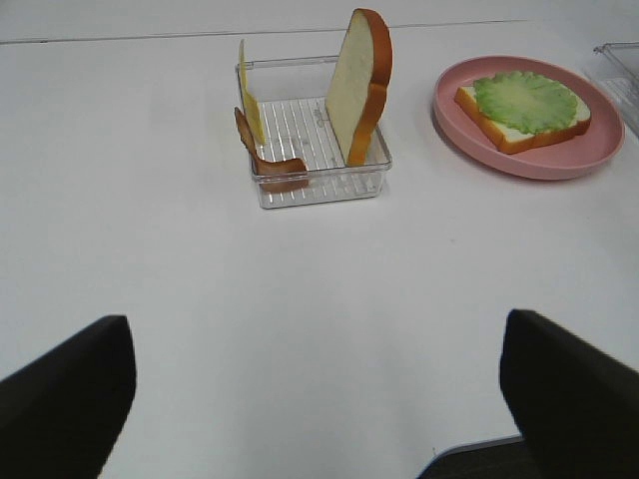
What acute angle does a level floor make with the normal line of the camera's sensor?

52 degrees

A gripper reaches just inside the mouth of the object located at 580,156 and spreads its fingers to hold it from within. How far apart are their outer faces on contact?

19.1 centimeters

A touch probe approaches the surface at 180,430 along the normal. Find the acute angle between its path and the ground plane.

90 degrees

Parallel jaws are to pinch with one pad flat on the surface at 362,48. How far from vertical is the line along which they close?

81 degrees

